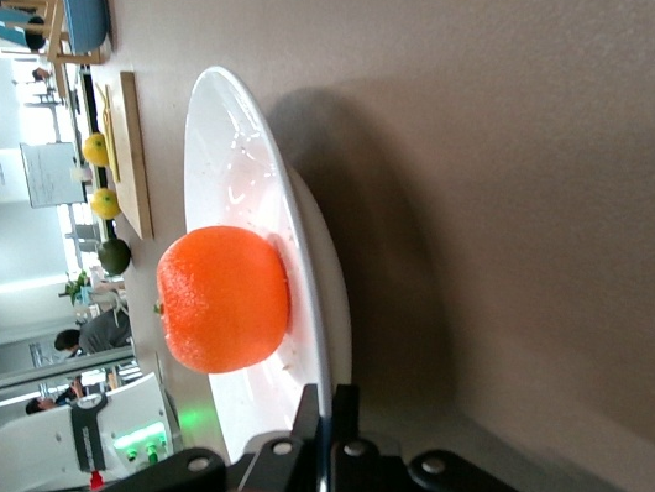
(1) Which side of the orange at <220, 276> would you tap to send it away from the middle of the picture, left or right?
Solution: right
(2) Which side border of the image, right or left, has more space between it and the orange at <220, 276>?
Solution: right
